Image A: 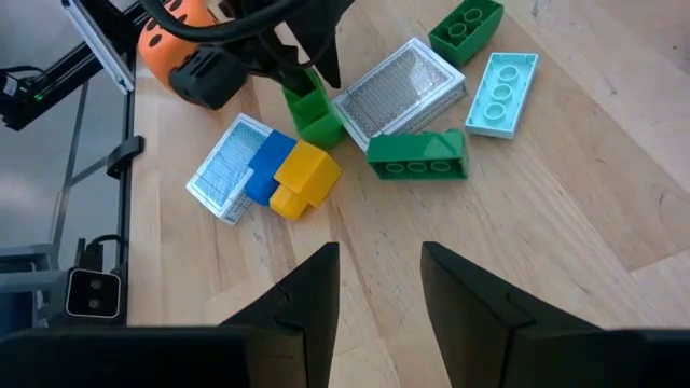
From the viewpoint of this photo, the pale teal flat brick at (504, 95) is 241 millimetres away.
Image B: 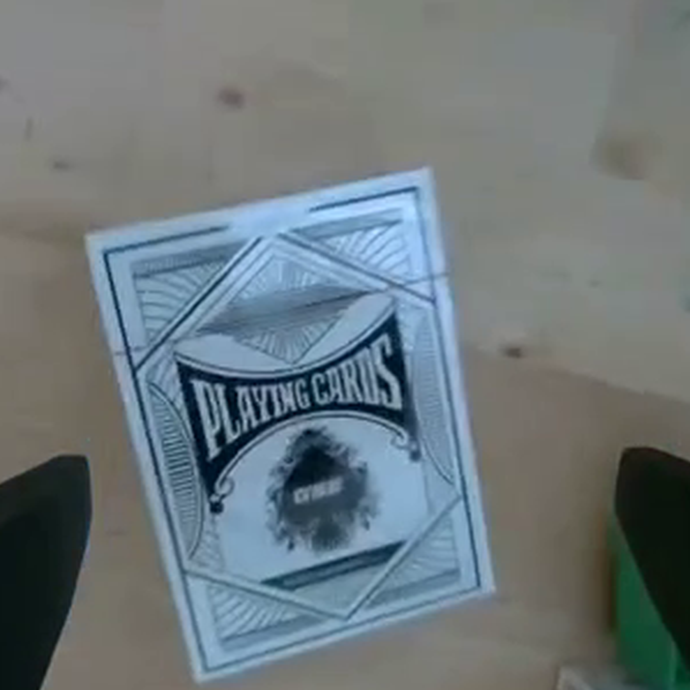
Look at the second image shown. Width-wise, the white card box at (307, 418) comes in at 65 millimetres.
